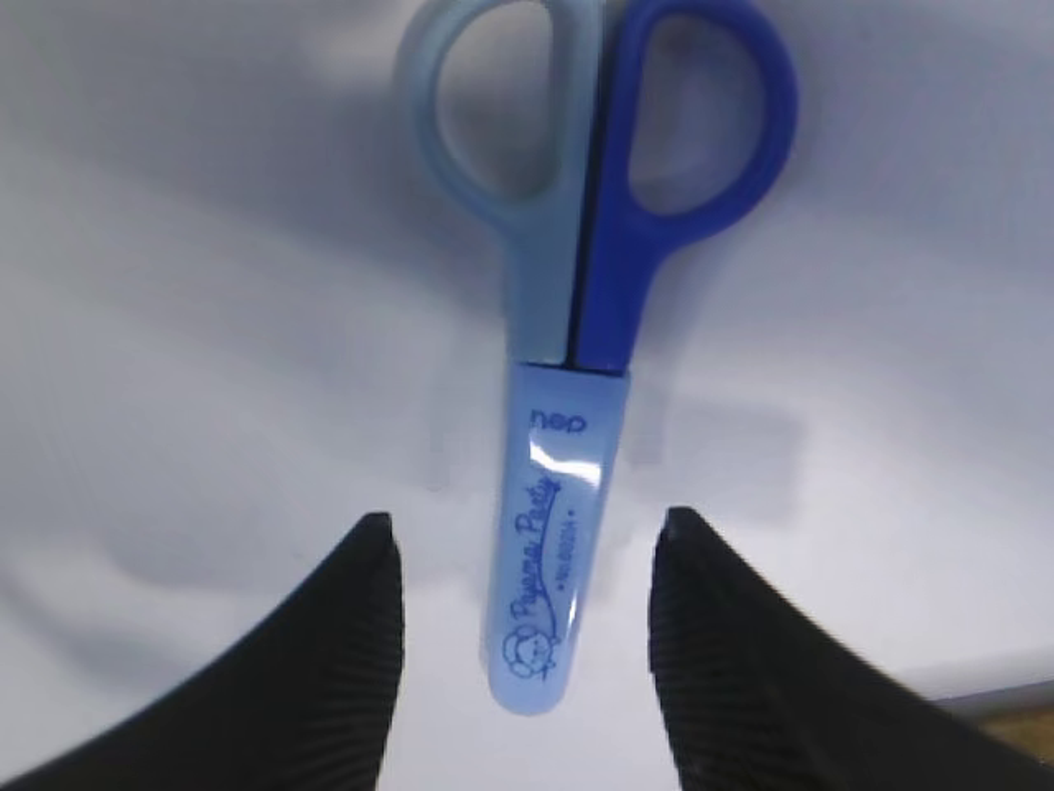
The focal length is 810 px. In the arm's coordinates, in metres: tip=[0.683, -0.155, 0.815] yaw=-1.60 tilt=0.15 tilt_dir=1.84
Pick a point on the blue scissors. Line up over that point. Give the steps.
Blue scissors: pixel (577, 328)
Spot straight below the gripper: (530, 486)
Offset right in the image ~ 0.006 m
Offset up in the image ~ 0.026 m
Image right, in the arm's axes = (cos(yaw), sin(yaw)) = (cos(-1.60), sin(-1.60)) = (-0.029, -1.000)
Image up, in the arm's axes = (-sin(yaw), cos(yaw)) = (1.000, -0.029)
Move = offset right * image right + offset up * image up = 0.006 * (-0.029, -1.000) + 0.026 * (1.000, -0.029) = (0.026, -0.007) m
New position = tip + move = (0.683, -0.155) + (0.026, -0.007) = (0.709, -0.162) m
Distance to move = sqrt(0.026**2 + (-0.007)**2) = 0.027 m
Already lined up (within 0.02 m)? 0.027 >= 0.02, so no
